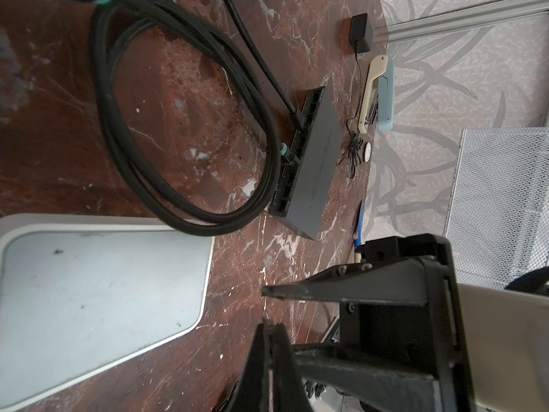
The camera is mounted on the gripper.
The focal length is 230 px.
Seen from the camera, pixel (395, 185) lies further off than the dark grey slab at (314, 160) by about 44 cm.
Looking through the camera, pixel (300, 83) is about 28 cm away.
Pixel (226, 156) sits 19 cm from the camera.
